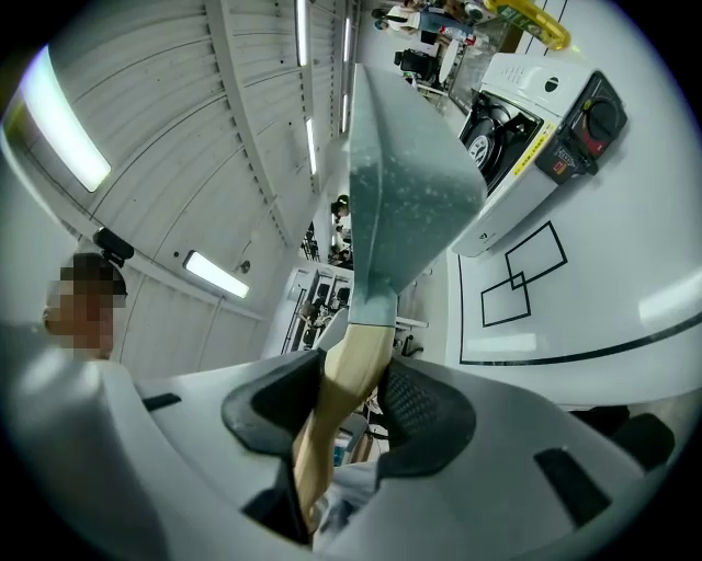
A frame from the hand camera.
what depth is the handle at (346,385) at
1: 0.16 m
2: 0.08 m
Answer: 2
Where along the depth axis is point (442,336), counting from the camera?
1: 1.55 m
2: 2.70 m
Answer: 1
Estimate the true distance between the pan at (406,165) and point (246,221).
1: 1.91 m
2: 3.06 m
3: 1.19 m
4: 0.74 m
Answer: 2
Need depth of the pan at (406,165) from the camera.
1: 0.05 m
2: 0.03 m
Answer: 1
From where this photo was taken, how far away is point (246,221)?
1: 0.35 m
2: 2.41 m
3: 1.26 m
4: 0.66 m
Answer: 2
Find the distance between point (442,336) and the handle at (346,385).
1: 2.72 m
2: 4.00 m
3: 1.85 m
4: 1.26 m
Answer: 3
depth of point (267,259)
1: 4.79 m
2: 3.38 m
Answer: 2
